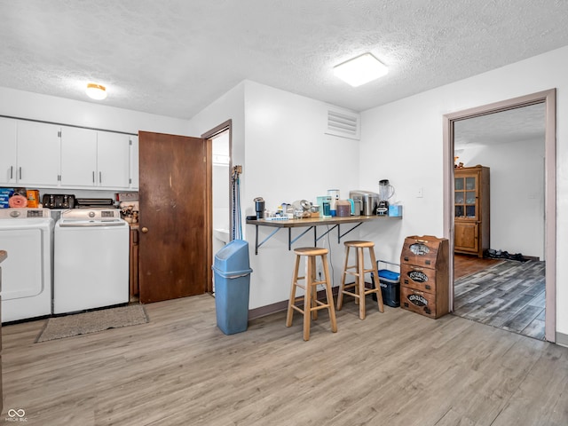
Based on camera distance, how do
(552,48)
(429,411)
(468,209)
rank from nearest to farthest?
(429,411) → (552,48) → (468,209)

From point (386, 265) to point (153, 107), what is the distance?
3.88 m

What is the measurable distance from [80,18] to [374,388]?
3.32 m

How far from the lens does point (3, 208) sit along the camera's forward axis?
3377mm

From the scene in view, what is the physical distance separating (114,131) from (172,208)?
138cm

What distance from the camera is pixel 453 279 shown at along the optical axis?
3379 millimetres

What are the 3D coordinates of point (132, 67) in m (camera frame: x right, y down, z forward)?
(-1.49, -1.43, 2.90)

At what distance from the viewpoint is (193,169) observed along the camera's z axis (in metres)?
4.05

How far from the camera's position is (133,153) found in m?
4.18

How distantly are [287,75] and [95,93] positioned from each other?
212cm

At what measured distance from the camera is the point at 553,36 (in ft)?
7.81

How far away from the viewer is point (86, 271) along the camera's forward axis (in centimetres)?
335

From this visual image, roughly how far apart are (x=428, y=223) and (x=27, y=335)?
170 inches

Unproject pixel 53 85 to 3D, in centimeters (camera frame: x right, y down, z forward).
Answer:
(-262, -145, 335)

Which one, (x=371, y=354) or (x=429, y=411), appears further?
(x=371, y=354)

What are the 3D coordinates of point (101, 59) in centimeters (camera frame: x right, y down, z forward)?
(-170, -143, 274)

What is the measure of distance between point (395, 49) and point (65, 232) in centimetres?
384

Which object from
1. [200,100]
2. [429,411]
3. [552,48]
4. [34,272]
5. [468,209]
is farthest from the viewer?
[468,209]

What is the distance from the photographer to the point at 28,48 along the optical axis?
253 centimetres

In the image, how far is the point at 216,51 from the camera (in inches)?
103

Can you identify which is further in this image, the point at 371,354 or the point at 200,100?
the point at 200,100

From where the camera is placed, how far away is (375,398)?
74.0 inches

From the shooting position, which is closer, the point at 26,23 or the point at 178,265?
the point at 26,23
